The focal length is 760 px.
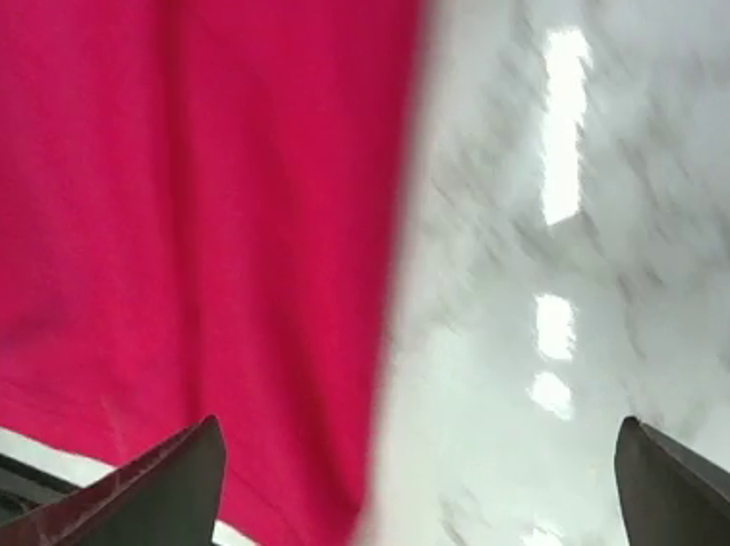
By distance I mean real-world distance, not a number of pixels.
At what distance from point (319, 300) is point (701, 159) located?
0.11 m

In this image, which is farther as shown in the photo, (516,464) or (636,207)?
(516,464)

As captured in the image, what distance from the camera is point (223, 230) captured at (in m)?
0.23

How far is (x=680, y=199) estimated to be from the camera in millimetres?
160

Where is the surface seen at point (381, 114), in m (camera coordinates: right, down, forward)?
(0.004, -0.039, 0.193)

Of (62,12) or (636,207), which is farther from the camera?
(62,12)

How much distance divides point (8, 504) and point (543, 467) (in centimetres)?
27.4

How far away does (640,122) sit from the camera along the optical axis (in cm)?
16.1

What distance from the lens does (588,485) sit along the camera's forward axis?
190mm

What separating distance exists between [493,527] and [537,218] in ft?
0.30

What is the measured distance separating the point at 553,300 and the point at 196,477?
9.6 cm

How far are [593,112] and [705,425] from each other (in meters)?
0.08

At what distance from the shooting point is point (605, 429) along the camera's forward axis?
183 mm

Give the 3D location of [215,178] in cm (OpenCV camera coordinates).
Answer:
(-4.4, -2.7, 23.0)

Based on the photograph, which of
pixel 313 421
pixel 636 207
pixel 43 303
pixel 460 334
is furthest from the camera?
pixel 43 303

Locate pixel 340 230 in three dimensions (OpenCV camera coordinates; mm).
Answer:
(-6, -11, 209)

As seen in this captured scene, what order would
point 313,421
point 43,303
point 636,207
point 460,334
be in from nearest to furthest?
point 636,207, point 460,334, point 313,421, point 43,303

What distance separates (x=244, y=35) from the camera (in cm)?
21.0

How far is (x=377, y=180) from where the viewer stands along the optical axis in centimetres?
19.8

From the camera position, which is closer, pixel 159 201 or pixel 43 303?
pixel 159 201

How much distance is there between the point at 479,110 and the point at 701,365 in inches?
3.11

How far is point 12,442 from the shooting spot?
1.155 feet

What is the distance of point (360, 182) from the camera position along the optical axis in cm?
20.0
